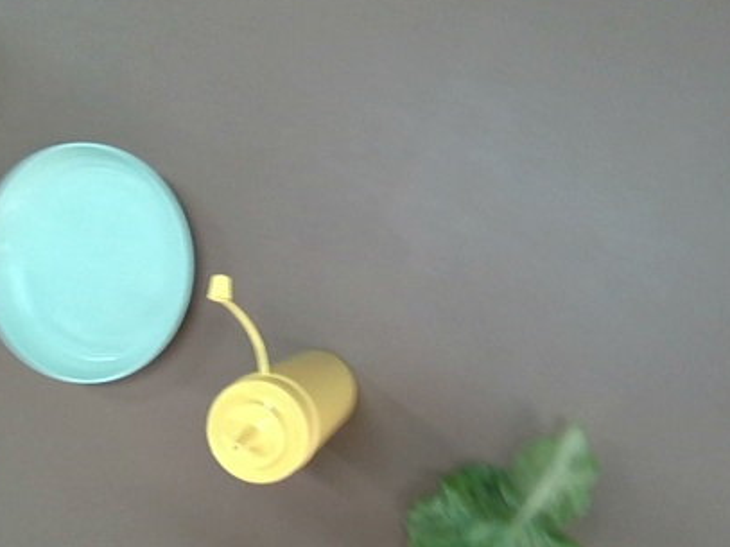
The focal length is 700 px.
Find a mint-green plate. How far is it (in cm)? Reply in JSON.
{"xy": [83, 239], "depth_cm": 59.3}
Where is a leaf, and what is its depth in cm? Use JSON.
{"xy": [490, 540], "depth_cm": 50.4}
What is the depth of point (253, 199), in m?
0.56
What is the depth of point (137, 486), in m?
0.61
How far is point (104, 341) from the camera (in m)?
0.60
